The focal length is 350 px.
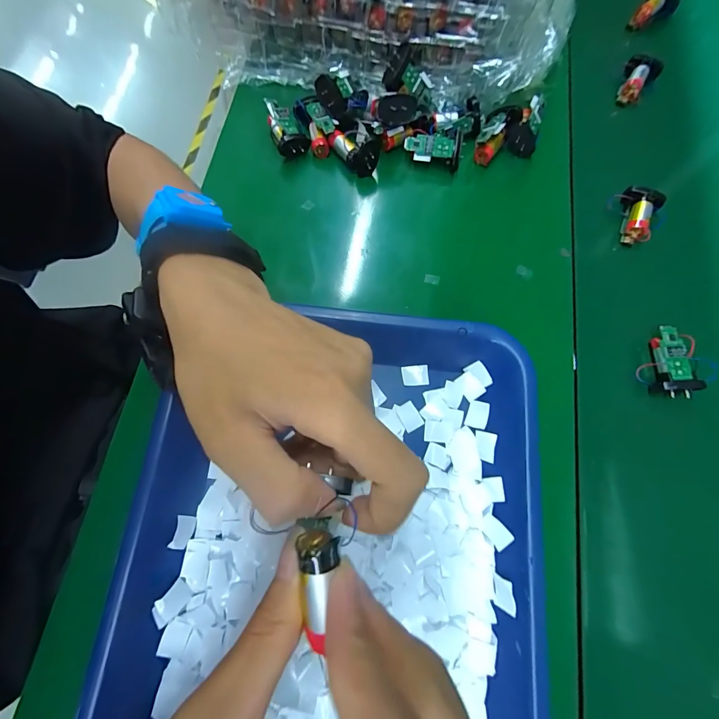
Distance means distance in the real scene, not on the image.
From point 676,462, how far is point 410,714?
59.0cm

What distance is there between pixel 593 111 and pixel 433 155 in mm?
327

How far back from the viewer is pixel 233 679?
0.358ft

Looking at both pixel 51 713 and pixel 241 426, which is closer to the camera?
pixel 241 426

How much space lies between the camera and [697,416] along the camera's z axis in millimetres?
476

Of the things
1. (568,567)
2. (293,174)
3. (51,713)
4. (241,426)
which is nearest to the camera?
(241,426)

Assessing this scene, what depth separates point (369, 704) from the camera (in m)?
0.088

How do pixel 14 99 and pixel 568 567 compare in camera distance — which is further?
pixel 568 567

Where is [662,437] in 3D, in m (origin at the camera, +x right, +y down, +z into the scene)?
(0.430, 0.111, 0.493)

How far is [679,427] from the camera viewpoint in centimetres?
48.5

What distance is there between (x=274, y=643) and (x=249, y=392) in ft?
0.275

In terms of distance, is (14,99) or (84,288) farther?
(84,288)

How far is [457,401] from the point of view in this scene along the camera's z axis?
26.7 centimetres

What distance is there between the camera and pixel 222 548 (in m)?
0.229

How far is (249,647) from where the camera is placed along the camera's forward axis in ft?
0.374

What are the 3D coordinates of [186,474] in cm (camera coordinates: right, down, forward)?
(-12.0, 8.0, 24.2)

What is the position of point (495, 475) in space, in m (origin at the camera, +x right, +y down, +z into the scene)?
(0.093, 0.080, 0.238)

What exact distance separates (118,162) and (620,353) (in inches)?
27.97

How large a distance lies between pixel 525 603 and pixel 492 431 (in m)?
0.101

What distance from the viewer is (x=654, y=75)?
358mm

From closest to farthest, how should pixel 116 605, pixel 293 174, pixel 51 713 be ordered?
1. pixel 116 605
2. pixel 51 713
3. pixel 293 174

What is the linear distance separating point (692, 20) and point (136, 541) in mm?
773

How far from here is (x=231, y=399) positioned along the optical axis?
134mm
